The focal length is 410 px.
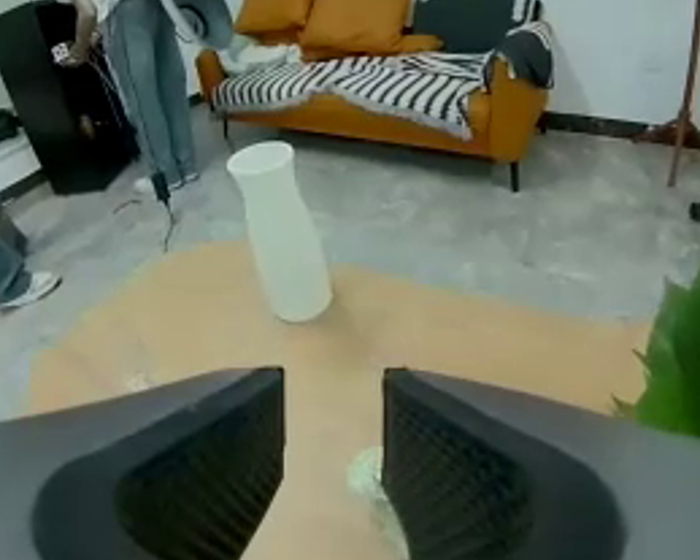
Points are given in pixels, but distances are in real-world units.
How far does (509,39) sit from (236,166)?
121.8 centimetres

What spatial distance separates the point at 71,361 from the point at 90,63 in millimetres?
2037

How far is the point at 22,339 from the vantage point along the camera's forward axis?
126.5 centimetres

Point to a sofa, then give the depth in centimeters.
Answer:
[409,133], 148.4 centimeters

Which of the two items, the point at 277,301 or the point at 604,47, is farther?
the point at 604,47

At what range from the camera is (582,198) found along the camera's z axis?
139.5 centimetres

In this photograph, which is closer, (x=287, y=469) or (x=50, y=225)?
(x=287, y=469)

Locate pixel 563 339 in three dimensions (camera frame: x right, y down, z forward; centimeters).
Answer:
(26.2, 8.2, 49.0)

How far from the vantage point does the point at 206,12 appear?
1346mm

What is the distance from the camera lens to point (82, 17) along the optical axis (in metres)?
1.32

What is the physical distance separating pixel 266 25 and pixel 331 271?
192.0 cm

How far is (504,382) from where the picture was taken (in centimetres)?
46.8

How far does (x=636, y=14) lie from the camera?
1.25 metres

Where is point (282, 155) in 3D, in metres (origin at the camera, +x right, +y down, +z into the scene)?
(-0.078, -0.141, 0.449)

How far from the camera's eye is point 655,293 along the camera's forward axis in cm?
104.6

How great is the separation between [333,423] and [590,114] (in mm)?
1891

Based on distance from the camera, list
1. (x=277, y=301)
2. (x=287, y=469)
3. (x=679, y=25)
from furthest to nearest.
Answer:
(x=679, y=25), (x=277, y=301), (x=287, y=469)

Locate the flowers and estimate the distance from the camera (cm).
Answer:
(366, 480), 35.4 cm

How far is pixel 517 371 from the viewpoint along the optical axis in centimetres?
47.4
